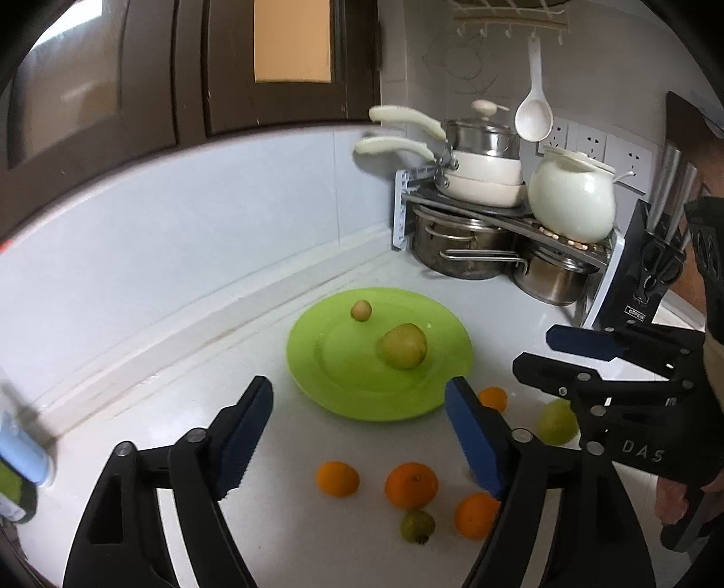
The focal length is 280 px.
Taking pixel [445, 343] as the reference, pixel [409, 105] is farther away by 105 millimeters.
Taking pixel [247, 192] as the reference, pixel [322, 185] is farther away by 81 millimeters.
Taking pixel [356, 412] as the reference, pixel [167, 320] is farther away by 51 millimeters.
